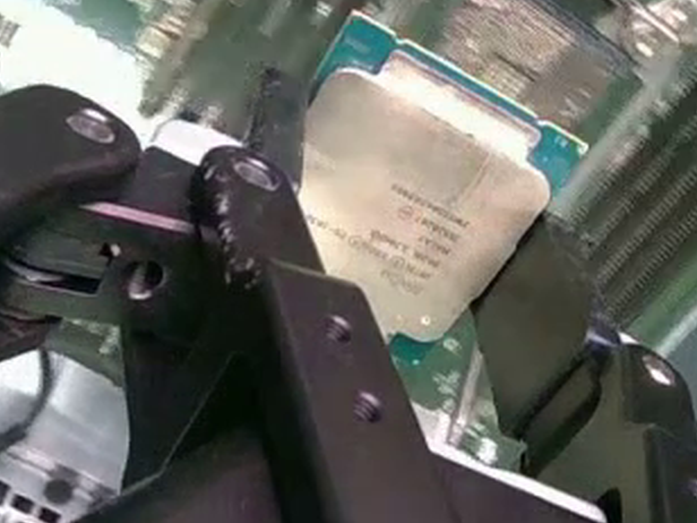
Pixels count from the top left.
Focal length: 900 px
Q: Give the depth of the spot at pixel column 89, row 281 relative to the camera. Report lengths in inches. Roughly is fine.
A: About 4 inches
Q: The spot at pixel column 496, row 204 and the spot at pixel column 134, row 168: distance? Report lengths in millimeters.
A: About 64 millimeters
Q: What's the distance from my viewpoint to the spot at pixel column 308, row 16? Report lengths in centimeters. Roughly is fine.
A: About 24 centimeters
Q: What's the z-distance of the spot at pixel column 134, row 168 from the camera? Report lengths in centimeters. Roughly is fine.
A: About 11 centimeters
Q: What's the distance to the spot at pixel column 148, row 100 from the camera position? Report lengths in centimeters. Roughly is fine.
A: About 25 centimeters
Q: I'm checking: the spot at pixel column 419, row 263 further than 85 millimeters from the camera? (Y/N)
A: Y
